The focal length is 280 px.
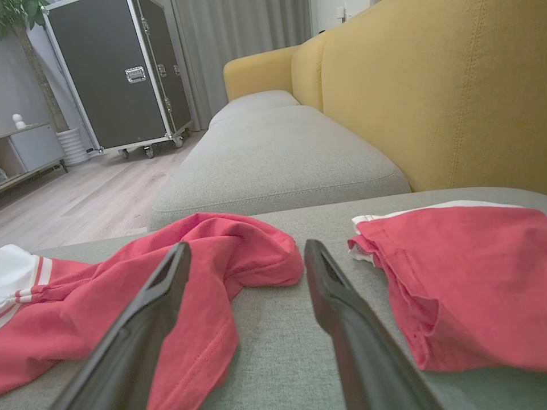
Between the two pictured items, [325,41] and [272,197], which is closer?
[272,197]

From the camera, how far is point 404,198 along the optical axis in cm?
41.3

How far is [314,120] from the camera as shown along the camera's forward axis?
101.4 centimetres

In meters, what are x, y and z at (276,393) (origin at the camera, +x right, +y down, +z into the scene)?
(0.002, 0.112, 0.158)

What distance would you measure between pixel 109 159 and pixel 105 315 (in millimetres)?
3159

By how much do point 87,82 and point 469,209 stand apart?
9.194 feet

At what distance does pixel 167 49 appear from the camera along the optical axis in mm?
2735

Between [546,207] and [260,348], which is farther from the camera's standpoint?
[546,207]

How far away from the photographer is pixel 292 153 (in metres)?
0.674

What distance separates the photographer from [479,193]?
40.8 centimetres

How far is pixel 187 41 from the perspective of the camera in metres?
3.133

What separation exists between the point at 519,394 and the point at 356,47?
3.136ft

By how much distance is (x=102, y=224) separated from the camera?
4.442ft

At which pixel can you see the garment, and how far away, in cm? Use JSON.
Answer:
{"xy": [198, 274], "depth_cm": 18.8}

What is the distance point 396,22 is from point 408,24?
0.066 m

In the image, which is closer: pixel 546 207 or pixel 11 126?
pixel 546 207

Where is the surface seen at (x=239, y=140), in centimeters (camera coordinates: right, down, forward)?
(-10.4, -19.3, 86.0)

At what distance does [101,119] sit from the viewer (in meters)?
2.361
